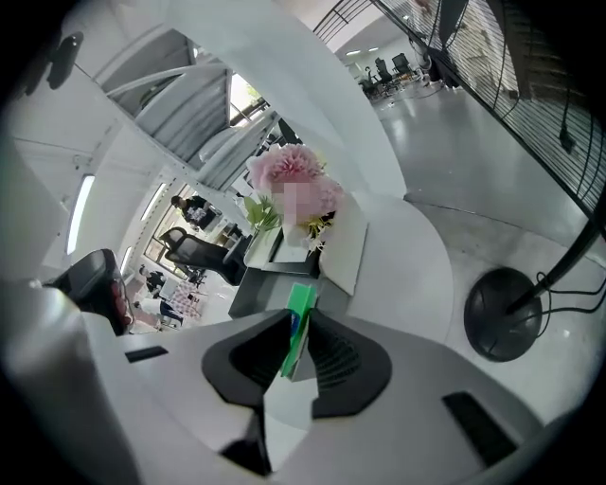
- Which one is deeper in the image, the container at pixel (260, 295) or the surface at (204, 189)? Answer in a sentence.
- I'd go with the surface at (204, 189).
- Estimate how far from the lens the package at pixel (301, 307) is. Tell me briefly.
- Looks like 0.105 m.
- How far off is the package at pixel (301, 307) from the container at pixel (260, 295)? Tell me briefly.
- Close to 0.250 m.
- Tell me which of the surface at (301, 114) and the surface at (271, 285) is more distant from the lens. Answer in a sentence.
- The surface at (301, 114) is more distant.
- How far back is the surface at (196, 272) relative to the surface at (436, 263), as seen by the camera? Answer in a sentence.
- It's 3.583 m deeper.
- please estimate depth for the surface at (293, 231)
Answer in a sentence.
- The camera is 0.179 m from the surface at (293, 231).
